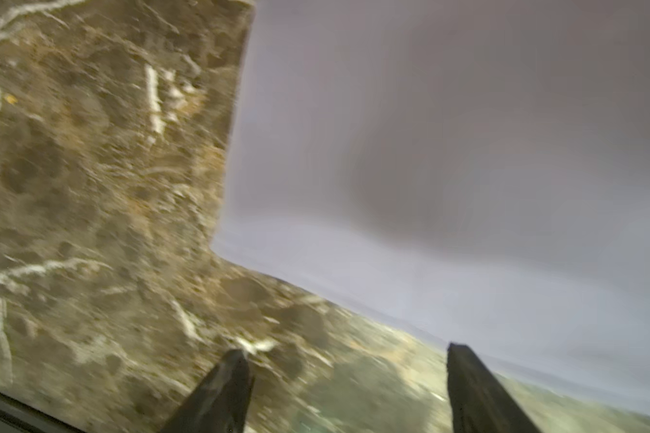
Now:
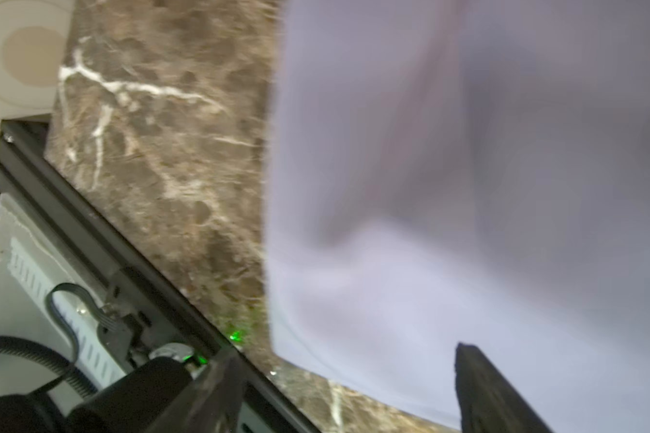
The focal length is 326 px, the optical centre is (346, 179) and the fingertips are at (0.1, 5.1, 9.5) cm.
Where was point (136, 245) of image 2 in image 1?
[66, 420]
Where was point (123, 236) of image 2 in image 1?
[51, 416]
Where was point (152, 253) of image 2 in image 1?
[83, 421]
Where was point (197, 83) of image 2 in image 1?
[74, 250]
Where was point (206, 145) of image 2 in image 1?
[99, 302]
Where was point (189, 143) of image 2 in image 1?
[83, 305]
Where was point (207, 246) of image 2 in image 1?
[129, 393]
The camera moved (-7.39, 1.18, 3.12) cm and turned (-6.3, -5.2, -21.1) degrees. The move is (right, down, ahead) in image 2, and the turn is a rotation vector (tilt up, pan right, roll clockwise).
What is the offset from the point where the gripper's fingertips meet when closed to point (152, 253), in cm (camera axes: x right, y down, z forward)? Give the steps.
In image 1: (83, 421)
Lens distortion: small
With the camera's turn undone = (83, 421) rotated by (6.3, 5.2, 21.1) degrees = (87, 266)
Shift in x = 87 - 152 = -65 px
Pixels from centre = 87 - 346 = -259 px
Depth = (focal length * move right - pixels from centre * move ahead) / shift = (326 * (-7.39) - (-259) * 3.12) / (-65) = (-2409.14 - (-808.08)) / (-65) = -1601.06 / (-65) = 24.6 cm
Right of the camera: about -14.7 cm
Down from the camera: about 5.2 cm
Offset = (right, down, depth) - fingertips = (-14.7, 5.2, 24.6) - (0.1, 5.1, 9.5) = (-14.8, 0.1, 15.1) cm
Would closing now pinch that exact spot? no
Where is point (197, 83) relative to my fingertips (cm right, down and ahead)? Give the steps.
In image 1: (74, 250)
Lens distortion: small
With the camera's turn undone = (74, 250) rotated by (6.3, 5.2, 21.1) degrees = (120, 121)
Shift in x = 120 - 197 = -77 px
Pixels from centre = 120 - 346 = -226 px
Depth = (focal length * move right - pixels from centre * move ahead) / shift = (326 * (-7.39) - (-226) * 3.12) / (-77) = (-2409.14 - (-705.12)) / (-77) = -1704.02 / (-77) = 22.1 cm
Right of the camera: about -10.2 cm
Down from the camera: about -6.1 cm
Offset = (right, down, depth) - fingertips = (-10.2, -6.1, 22.1) - (0.1, 5.1, 9.5) = (-10.3, -11.2, 12.6) cm
Would closing now pinch that exact spot? no
